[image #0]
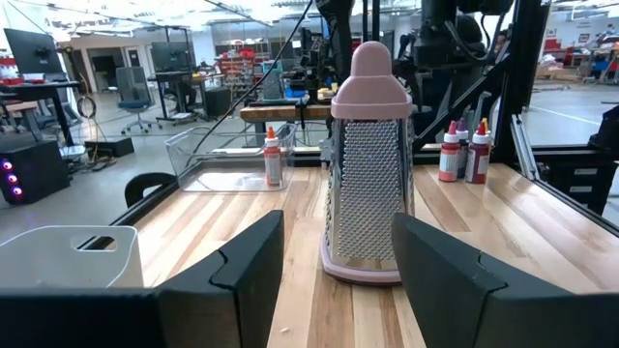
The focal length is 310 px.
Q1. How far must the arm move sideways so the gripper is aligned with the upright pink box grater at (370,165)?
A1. right by 4.9 cm

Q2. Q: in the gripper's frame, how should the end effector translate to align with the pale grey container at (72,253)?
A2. left by 29.5 cm, down by 15.5 cm

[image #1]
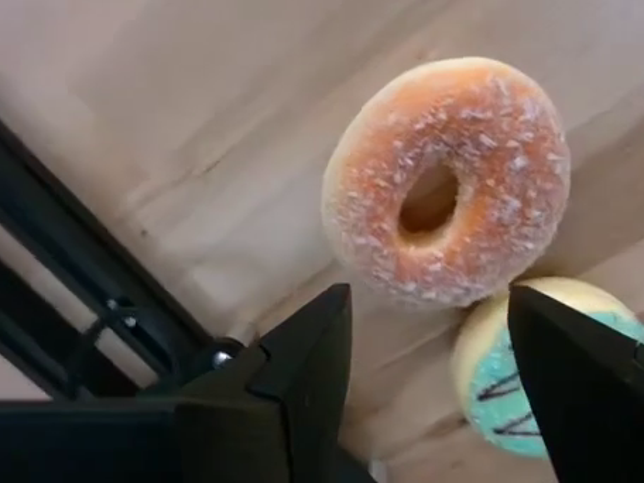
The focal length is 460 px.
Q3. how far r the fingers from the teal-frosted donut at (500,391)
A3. ~10.5 cm

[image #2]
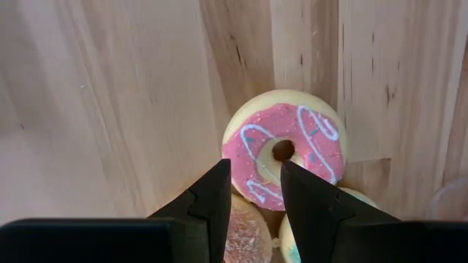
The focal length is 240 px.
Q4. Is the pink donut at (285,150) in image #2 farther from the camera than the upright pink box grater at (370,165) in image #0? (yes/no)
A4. no

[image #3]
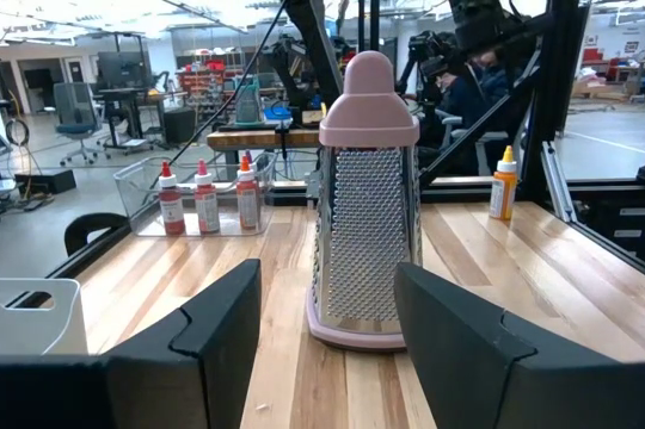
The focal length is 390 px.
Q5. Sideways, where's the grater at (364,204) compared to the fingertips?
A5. right by 4.6 cm

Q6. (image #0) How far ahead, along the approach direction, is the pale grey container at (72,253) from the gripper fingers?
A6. ~21.6 cm

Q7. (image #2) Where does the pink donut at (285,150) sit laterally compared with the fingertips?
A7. right by 2.6 cm

